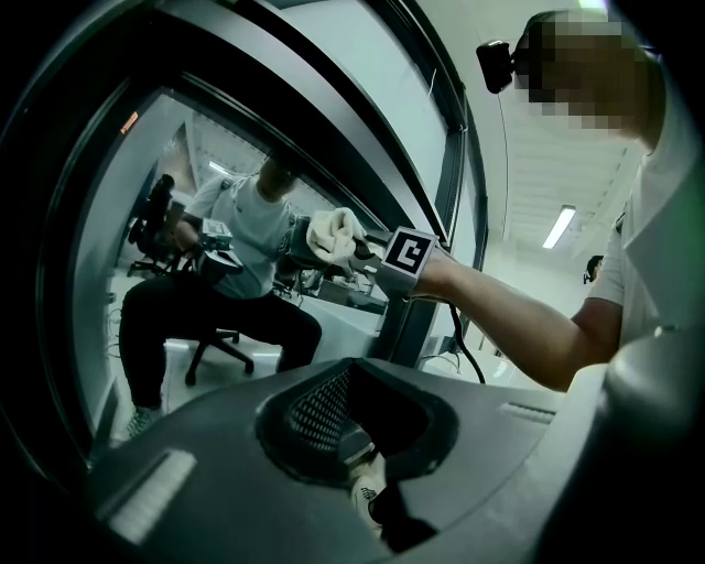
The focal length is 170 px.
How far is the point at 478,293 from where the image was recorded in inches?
6.68

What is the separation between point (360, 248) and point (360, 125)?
8.32 inches

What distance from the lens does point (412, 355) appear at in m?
0.586

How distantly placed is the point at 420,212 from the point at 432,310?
0.370 metres

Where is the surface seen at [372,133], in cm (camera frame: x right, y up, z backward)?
(3.6, 27.1, -25.1)

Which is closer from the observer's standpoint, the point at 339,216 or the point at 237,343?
the point at 339,216

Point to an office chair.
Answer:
(151, 227)

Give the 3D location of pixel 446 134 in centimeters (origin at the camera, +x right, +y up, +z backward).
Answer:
(52.6, 81.8, -69.0)

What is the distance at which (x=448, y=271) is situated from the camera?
182 mm

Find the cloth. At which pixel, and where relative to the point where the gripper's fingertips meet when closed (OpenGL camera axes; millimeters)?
(329,234), offset (-44, 122, -136)

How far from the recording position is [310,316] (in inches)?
28.59

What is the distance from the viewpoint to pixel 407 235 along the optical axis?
0.190m

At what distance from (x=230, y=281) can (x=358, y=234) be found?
1.722 feet

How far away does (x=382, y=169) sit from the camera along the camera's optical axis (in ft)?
0.880

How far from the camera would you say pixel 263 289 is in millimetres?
633

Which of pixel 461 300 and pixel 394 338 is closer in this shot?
pixel 461 300

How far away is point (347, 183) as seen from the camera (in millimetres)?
310

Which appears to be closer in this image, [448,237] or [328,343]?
[448,237]

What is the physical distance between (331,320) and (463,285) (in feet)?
2.660
